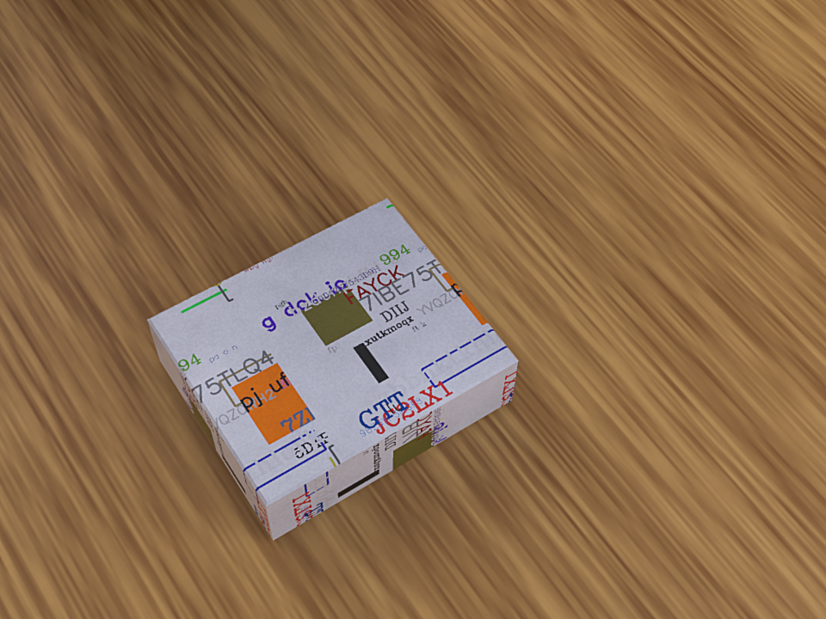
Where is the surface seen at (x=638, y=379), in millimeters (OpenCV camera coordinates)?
(72, 22, 393)

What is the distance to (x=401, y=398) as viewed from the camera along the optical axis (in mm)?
358

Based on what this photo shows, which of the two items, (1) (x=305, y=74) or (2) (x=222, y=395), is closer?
(2) (x=222, y=395)

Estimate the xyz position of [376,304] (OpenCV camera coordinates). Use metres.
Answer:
(-0.011, -0.001, 0.375)

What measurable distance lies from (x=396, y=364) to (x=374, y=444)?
27 millimetres

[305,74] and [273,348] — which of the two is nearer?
[273,348]

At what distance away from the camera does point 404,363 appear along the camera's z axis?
0.365 metres

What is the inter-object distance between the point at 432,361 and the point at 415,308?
0.019 m

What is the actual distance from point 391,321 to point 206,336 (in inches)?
2.19

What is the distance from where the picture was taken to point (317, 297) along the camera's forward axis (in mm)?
377

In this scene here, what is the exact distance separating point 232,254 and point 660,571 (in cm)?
17.3

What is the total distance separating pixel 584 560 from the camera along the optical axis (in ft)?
1.181

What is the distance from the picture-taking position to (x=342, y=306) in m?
0.375

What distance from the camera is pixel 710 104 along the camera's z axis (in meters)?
0.456

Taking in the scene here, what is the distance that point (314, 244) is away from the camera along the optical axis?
0.387m

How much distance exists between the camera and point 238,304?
37.5cm

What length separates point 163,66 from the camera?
18.20 inches

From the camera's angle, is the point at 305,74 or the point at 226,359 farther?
the point at 305,74

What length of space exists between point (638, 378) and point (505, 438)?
48 mm

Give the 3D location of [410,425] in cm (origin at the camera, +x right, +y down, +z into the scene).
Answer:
(-0.1, 3.3, 35.6)

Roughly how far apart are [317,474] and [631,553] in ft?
0.312
